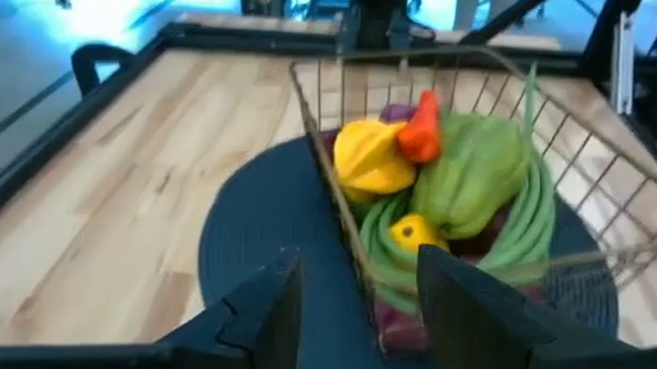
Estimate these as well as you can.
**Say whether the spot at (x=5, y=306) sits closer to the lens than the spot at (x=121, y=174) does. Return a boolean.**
true

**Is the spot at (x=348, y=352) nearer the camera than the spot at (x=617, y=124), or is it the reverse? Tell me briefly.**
The spot at (x=348, y=352) is the nearer one.

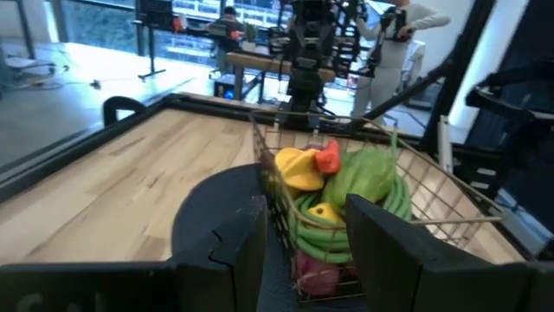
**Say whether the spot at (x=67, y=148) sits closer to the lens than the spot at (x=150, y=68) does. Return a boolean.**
true

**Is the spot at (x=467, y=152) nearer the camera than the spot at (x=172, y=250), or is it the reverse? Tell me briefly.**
The spot at (x=172, y=250) is the nearer one.

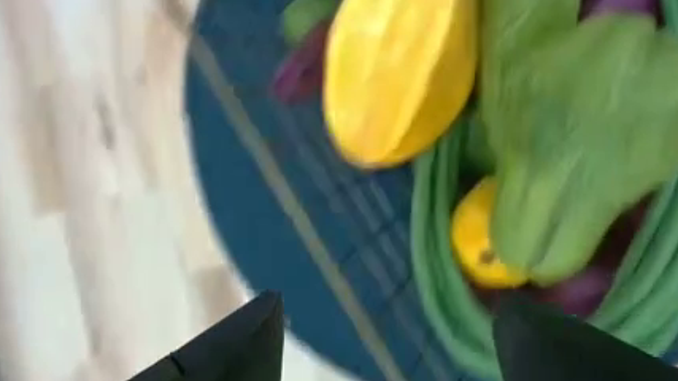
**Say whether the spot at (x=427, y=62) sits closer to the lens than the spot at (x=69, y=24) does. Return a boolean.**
true

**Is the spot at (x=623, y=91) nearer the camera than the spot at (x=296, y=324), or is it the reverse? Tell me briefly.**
The spot at (x=623, y=91) is the nearer one.

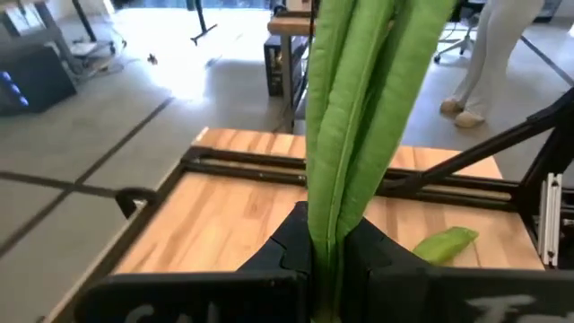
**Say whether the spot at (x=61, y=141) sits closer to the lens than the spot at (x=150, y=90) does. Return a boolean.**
true

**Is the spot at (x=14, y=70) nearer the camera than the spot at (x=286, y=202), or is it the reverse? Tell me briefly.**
The spot at (x=286, y=202) is the nearer one.

